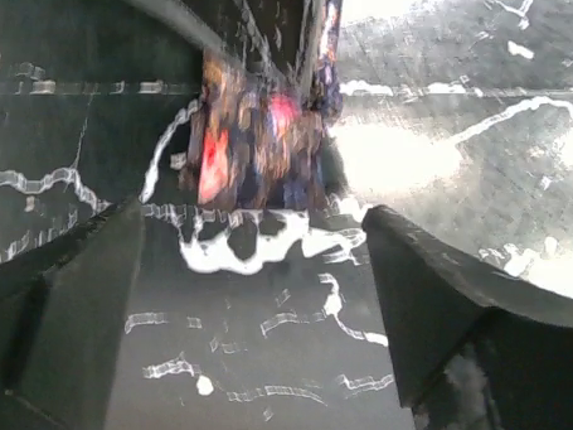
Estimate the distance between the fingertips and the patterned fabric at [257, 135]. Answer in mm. Distance is 29 mm.
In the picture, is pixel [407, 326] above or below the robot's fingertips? Pixel [407, 326] appears below the robot's fingertips in the picture.
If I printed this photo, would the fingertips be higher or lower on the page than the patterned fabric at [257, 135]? In the photo, the fingertips appear lower than the patterned fabric at [257, 135].
